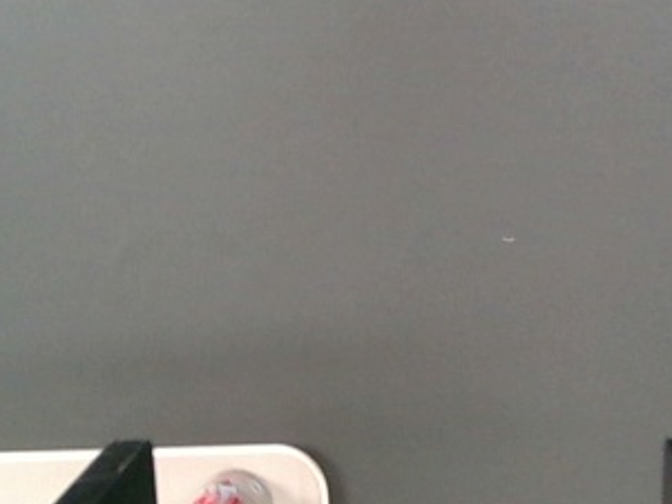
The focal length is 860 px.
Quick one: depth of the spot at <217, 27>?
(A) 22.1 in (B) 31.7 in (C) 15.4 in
(A)
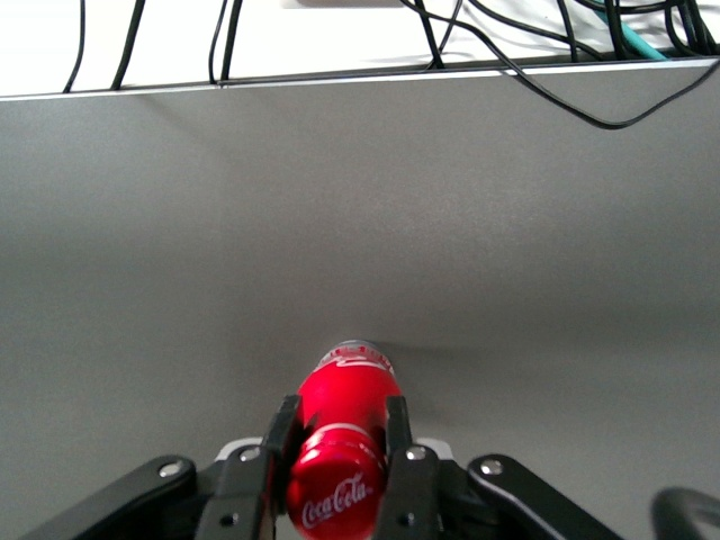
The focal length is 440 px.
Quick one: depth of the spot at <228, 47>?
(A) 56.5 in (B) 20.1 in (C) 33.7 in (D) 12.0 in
(D)
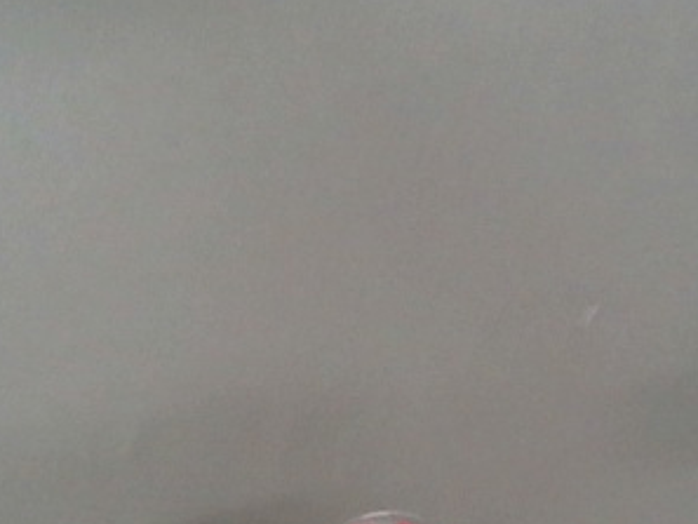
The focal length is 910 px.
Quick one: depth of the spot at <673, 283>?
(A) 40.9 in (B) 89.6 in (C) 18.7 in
(C)
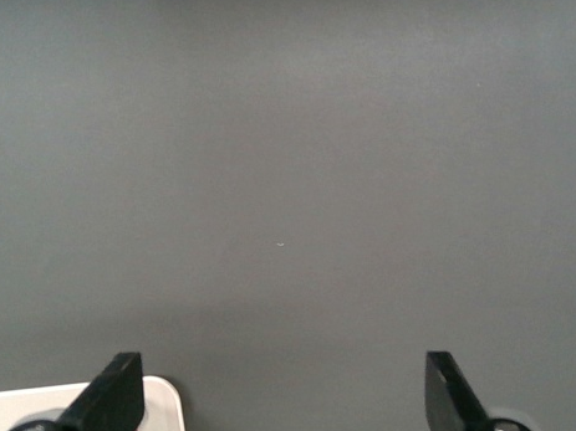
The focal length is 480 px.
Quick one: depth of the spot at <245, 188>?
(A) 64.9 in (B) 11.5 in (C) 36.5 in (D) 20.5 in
(D)
